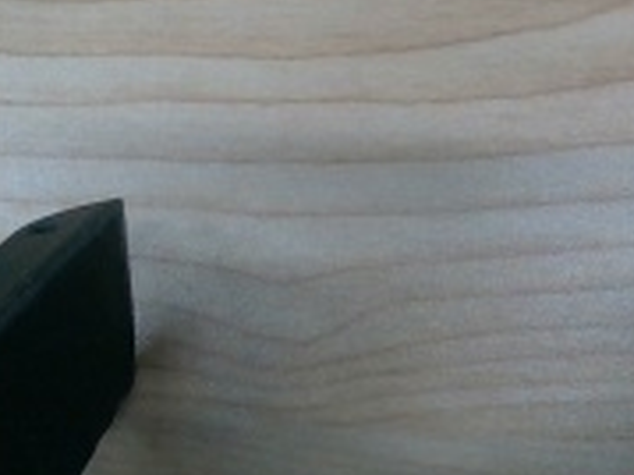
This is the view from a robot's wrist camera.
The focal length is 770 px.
[request] What depth would a depth sensor at the camera report for the point at (x=93, y=108) (centimetres)? Round it.
[reply] 12
[request] The point at (x=118, y=239) or the point at (x=437, y=62): which one is farther away from the camera?
[reply] point at (x=437, y=62)
[request] I want the one farther from the camera, the point at (x=582, y=359) or the point at (x=596, y=47).
[reply] point at (x=596, y=47)
[request] Distance, the point at (x=582, y=359) to the bench seen at (x=412, y=15) (centimetres)? Round it.
[reply] 6
